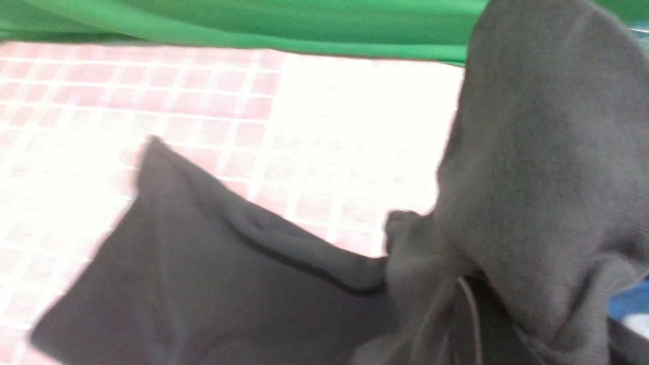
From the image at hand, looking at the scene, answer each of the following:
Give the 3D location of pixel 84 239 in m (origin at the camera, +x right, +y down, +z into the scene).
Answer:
(-0.274, 0.054, 0.508)

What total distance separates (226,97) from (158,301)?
0.252 m

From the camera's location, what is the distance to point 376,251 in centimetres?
44.3

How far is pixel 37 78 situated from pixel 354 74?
45.1 centimetres

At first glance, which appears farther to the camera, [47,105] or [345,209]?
[47,105]

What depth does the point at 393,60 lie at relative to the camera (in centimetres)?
54.7

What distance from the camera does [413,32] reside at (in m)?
0.537

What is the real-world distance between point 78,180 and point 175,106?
0.468ft

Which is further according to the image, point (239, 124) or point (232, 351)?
point (239, 124)

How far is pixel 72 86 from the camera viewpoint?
2.048ft

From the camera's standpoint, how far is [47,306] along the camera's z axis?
478 millimetres

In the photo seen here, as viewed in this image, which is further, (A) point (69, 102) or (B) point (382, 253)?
(A) point (69, 102)

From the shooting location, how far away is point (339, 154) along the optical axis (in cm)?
49.9

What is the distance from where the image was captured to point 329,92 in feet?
1.775

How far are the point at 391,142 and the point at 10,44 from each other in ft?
2.003

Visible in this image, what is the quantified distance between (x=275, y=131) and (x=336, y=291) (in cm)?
20.4

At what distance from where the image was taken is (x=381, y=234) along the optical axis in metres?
0.449

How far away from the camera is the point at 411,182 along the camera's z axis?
473 millimetres

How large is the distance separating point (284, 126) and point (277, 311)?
212 millimetres

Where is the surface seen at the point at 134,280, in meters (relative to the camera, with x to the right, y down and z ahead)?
(-0.204, 0.092, 0.472)

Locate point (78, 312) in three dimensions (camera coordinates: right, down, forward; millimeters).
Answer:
(-258, 123, 468)
